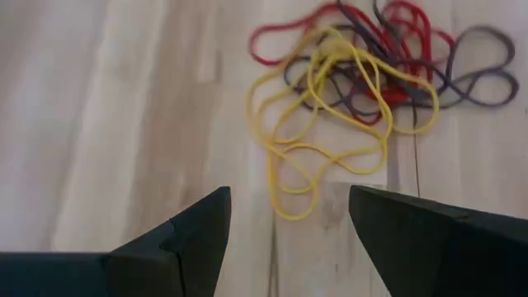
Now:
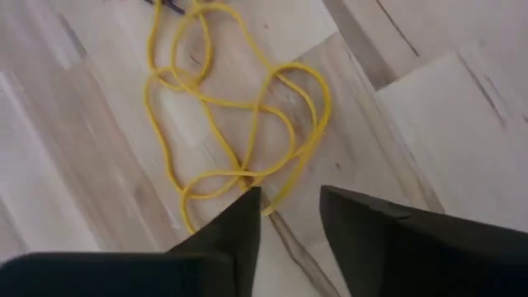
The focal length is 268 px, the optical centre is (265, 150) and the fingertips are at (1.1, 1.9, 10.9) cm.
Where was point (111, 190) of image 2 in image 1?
[168, 180]
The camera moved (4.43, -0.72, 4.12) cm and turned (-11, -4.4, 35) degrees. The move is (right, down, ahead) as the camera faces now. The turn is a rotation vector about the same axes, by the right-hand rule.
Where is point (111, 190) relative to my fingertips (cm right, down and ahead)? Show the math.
Match in image 1: (168, 180)
Lens distortion: small
Corrected for the turn = (168, 180) rotated by (11, 4.4, -35) degrees = (209, 174)
Parallax in x = 209 - 111 = 98 px
Pixels from centre = 209 - 265 = -56 px
Depth = (focal length × move right - pixels from centre × move ahead) / parallax = (268 × 4.43 - (-56) × 4.12) / 98 = (1187.24 - (-230.72)) / 98 = 1417.96 / 98 = 14.5 cm
Right of the camera = (x - centre x) × depth / focal length = (111 - 265) × 14.5 / 268 = -8.3 cm
Down from the camera = (y - centre y) × depth / focal length = (190 - 150) × 14.5 / 268 = 2.2 cm
Offset = (right, down, depth) - fingertips = (-8.3, 2.2, 14.5) - (1.1, 1.9, 10.9) = (-9.4, 0.3, 3.6) cm
Would closing now pinch that exact spot? no
